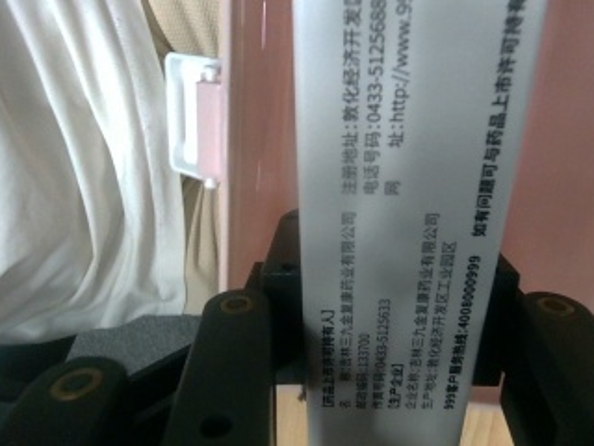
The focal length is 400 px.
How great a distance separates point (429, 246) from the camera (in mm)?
66

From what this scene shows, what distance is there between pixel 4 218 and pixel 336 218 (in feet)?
0.88

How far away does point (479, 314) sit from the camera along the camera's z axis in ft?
0.23

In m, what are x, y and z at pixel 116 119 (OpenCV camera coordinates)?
(-0.121, -0.070, 0.283)

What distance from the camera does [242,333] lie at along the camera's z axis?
0.222 feet

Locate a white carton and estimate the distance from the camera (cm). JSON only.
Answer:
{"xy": [403, 186], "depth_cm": 6.2}

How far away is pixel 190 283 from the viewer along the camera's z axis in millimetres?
363

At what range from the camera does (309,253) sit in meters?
0.07

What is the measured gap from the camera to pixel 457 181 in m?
0.06

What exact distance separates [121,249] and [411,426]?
0.988ft

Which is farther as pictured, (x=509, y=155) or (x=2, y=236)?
(x=2, y=236)

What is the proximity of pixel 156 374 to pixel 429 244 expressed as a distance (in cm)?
5.1

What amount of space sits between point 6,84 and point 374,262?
0.28 metres

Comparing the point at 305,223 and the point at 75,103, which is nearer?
the point at 305,223

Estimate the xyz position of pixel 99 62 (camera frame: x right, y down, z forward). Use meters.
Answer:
(-0.123, -0.101, 0.262)

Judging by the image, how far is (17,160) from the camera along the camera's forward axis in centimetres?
26.0

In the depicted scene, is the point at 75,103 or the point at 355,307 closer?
the point at 355,307

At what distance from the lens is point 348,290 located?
71 mm
